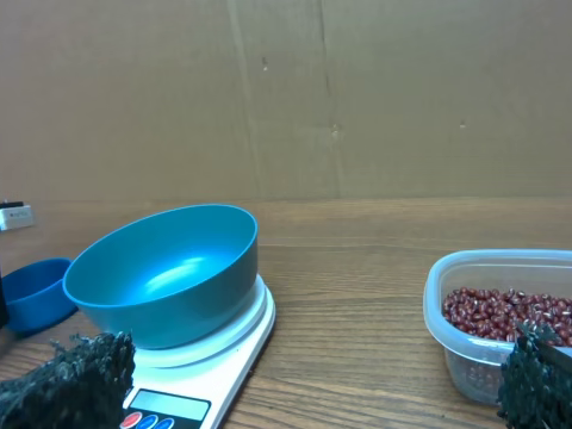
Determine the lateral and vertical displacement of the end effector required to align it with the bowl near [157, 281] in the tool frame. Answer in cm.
17.4 cm to the left, 16.1 cm down
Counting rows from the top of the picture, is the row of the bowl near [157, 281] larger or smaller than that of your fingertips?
Smaller
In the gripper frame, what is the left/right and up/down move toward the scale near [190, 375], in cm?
10.8 cm to the left, 17.7 cm down
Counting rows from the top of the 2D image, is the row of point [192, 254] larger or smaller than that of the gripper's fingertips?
Smaller
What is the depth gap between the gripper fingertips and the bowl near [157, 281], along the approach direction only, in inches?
About 10.3 in
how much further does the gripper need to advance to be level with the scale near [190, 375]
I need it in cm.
About 15.4 cm
